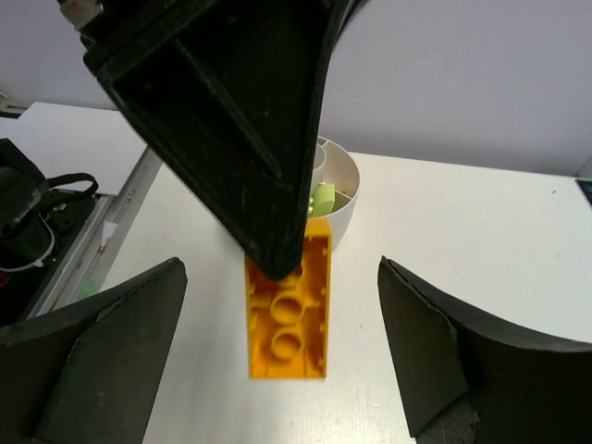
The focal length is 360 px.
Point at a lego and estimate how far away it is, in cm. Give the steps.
Location: (289, 309)
Endpoints: (247, 298), (328, 298)
Apparent size = 328 - 247 = 81 px
True size ≈ 3.1 cm
Distance from the camera = focal length * true size / apparent size = 360 * 3.1 / 81 = 13.8 cm
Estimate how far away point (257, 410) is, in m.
0.337
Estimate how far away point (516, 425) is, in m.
0.061
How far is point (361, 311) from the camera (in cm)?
41.1
